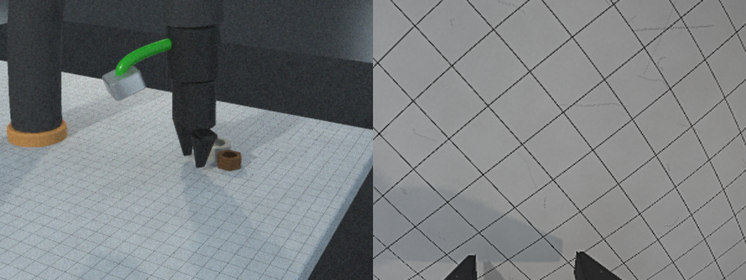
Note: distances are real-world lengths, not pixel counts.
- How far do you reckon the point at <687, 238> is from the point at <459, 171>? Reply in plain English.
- The point at <687, 238> and the point at <459, 171> are 108 mm apart.
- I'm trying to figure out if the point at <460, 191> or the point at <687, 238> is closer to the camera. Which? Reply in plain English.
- Looking at the point at <460, 191> and the point at <687, 238>, the camera sits closer to the point at <460, 191>.
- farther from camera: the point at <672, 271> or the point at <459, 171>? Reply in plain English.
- Comparing how far the point at <672, 271> and the point at <459, 171> are from the camera, the farther is the point at <672, 271>.
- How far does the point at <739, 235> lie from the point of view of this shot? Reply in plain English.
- In this image, the depth of the point at <739, 235> is roughly 162 mm.
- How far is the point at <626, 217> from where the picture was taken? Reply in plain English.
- The picture puts the point at <626, 217> at a depth of 146 mm.
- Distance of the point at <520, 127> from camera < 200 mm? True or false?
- True.
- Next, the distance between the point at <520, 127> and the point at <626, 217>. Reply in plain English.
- The vector from the point at <520, 127> to the point at <626, 217> has a length of 60 mm.
